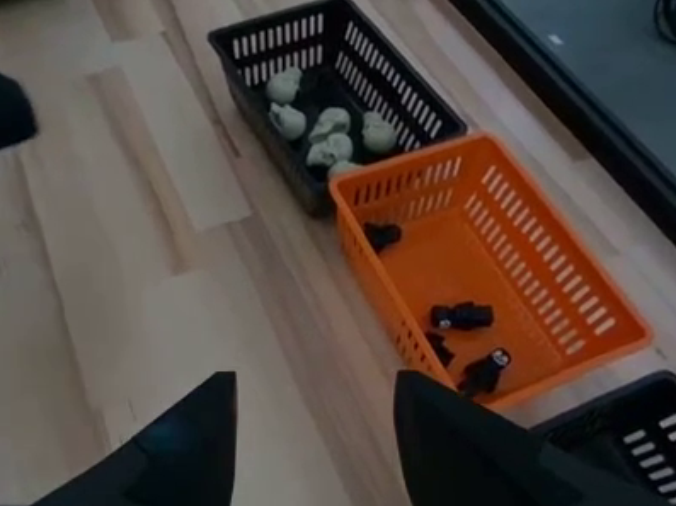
**Question:** When the orange basket at pixel <491, 251> is moved to the black basket at pixel <317, 38>, does it go right or left in the photo?
**Answer:** left

**Question:** Picture-wise, does getting the orange basket at pixel <491, 251> to the black basket at pixel <317, 38> require moving it down or up?
**Answer:** up

**Question:** Determine whether a 100 mm forward translation of the gripper moves the fingertips beyond the point level with the black basket at pixel <317, 38>.
**Answer:** nope

